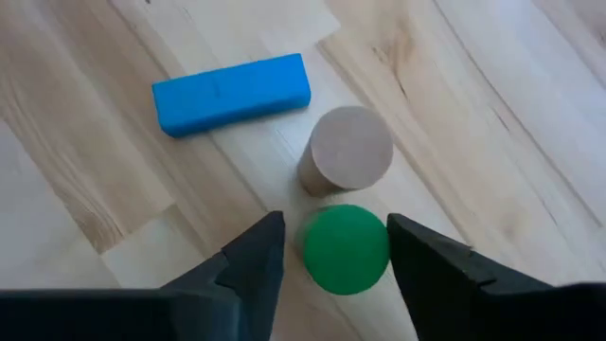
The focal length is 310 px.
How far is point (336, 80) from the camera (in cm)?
17.5
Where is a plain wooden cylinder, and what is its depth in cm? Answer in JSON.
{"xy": [348, 150], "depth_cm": 11.0}
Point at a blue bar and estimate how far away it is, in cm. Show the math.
Pixel: (231, 92)
Edges: (156, 112), (307, 77)
Span in pixels = √((307 − 156)² + (112 − 77)²) = 155 px
Physical span ≈ 7.6 cm
Distance from the camera = focal length × physical span ÷ span in pixels = 310 × 7.6 ÷ 155 = 15.2 cm
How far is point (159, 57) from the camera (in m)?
0.168
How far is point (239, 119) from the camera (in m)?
0.160
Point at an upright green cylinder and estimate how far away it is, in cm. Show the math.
Pixel: (347, 248)
Edges: (334, 205), (356, 293)
Span in pixels = √((356 − 334)² + (293 − 205)²) = 91 px
Physical span ≈ 3.0 cm
Distance from the camera = focal length × physical span ÷ span in pixels = 310 × 3.0 ÷ 91 = 10.2 cm
